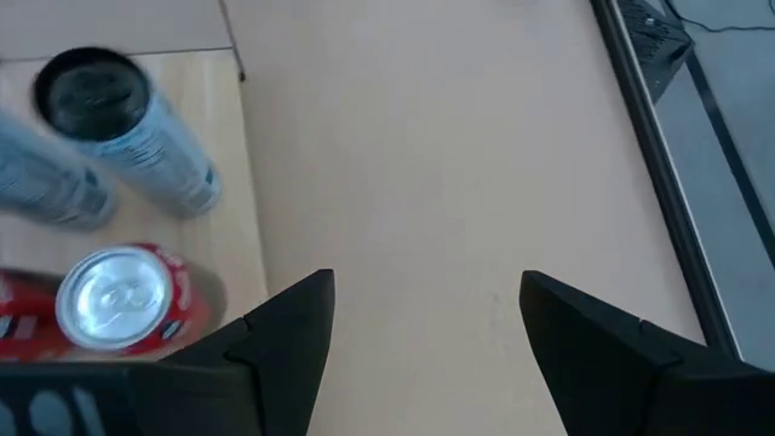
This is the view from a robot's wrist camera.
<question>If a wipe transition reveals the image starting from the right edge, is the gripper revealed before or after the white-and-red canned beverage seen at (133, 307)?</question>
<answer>Before</answer>
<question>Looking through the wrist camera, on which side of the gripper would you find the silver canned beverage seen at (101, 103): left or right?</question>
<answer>Left</answer>
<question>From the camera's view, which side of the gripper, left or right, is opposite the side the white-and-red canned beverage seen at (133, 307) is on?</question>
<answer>Right</answer>
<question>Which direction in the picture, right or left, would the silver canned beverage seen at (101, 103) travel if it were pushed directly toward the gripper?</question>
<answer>Right</answer>
